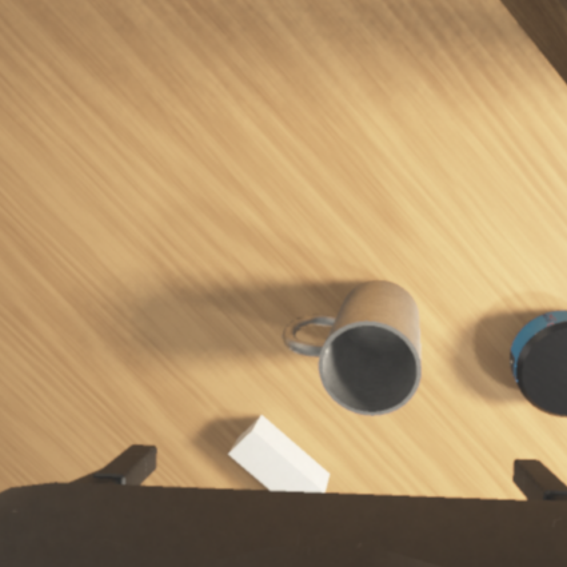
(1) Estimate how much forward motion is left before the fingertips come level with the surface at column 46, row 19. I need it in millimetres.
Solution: 264
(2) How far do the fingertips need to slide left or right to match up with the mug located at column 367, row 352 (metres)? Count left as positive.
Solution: -0.026
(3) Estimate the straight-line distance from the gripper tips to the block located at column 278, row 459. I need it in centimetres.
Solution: 33.4
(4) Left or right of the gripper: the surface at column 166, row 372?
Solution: left
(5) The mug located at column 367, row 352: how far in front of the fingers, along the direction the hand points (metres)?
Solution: 0.290
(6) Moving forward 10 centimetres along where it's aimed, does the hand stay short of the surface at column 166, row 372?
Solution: yes
